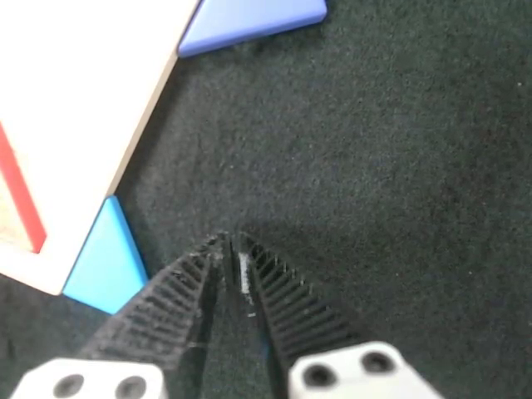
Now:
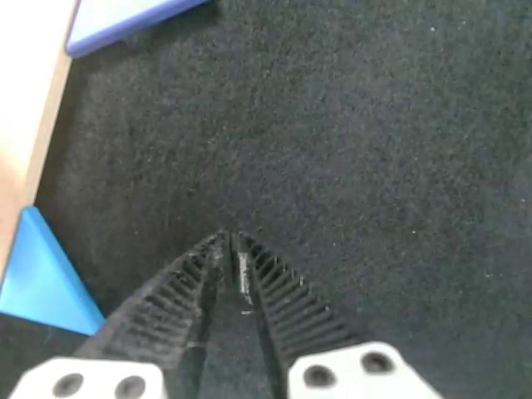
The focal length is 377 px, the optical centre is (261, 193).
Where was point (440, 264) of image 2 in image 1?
[490, 306]
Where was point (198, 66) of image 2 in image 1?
[295, 83]
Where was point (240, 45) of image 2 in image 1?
[338, 70]
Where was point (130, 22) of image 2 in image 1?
[246, 33]
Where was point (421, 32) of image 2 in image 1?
[508, 85]
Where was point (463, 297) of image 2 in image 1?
[505, 339]
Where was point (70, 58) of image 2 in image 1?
[176, 58]
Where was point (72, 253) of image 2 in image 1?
[143, 246]
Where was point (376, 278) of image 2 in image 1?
[429, 311]
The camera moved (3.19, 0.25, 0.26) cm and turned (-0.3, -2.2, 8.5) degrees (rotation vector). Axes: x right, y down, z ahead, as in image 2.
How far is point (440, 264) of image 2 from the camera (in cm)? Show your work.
Same point in image 1: (490, 306)
Lens distortion: small
Corrected for the turn = (490, 306) rotated by (0.3, 2.2, -8.5) degrees = (524, 270)
Parallax in x = 524 - 440 = 84 px
Pixels from centre = 524 - 261 = 263 px
Depth = (focal length * move right - pixels from centre * move ahead) / parallax = (377 * 3.19 - 263 * 0.26) / 84 = (1202.63 - 68.38) / 84 = 1134.25 / 84 = 13.5 cm
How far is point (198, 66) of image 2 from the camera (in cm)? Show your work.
Same point in image 1: (295, 83)
Lens distortion: small
Corrected for the turn = (295, 83) rotated by (0.3, 2.2, -8.5) degrees = (293, 76)
Parallax in x = 293 - 198 = 95 px
Pixels from centre = 293 - 261 = 32 px
Depth = (focal length * move right - pixels from centre * move ahead) / parallax = (377 * 3.19 - 32 * 0.26) / 95 = (1202.63 - 8.32) / 95 = 1194.31 / 95 = 12.6 cm
